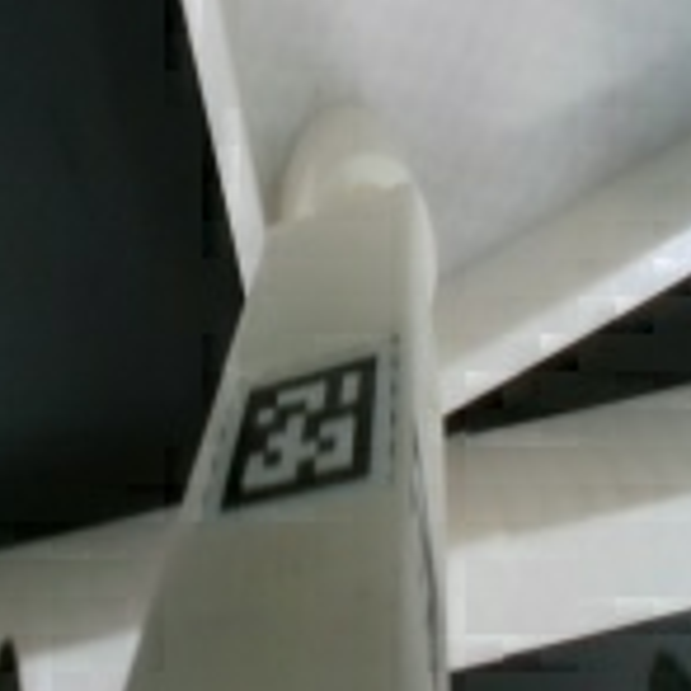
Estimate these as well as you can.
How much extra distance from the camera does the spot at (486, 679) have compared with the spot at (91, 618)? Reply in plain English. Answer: Roughly 5.9 centimeters.
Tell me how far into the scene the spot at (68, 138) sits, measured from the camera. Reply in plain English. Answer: About 17.6 centimeters.
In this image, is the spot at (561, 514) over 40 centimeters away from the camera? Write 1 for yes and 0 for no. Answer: 0
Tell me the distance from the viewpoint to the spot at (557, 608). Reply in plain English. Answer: Close to 20.0 centimeters.
